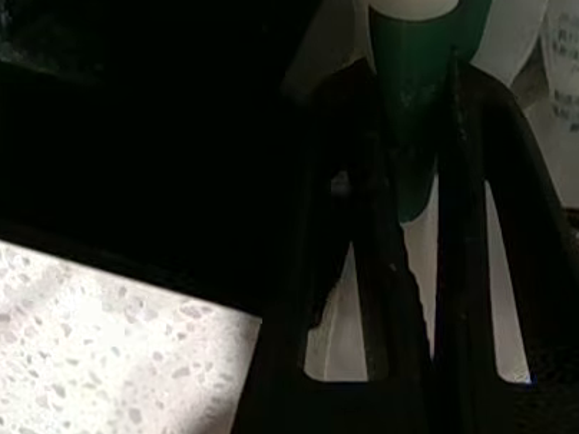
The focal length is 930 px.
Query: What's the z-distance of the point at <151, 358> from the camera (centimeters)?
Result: about 24.3 centimeters
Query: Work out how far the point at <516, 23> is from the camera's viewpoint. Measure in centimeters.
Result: about 12.6 centimeters
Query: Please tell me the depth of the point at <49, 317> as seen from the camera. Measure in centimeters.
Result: about 24.3 centimeters
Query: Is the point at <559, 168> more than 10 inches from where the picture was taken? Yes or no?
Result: no
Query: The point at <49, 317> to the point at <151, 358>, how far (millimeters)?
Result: about 28 millimeters
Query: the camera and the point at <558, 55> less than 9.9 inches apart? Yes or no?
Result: yes
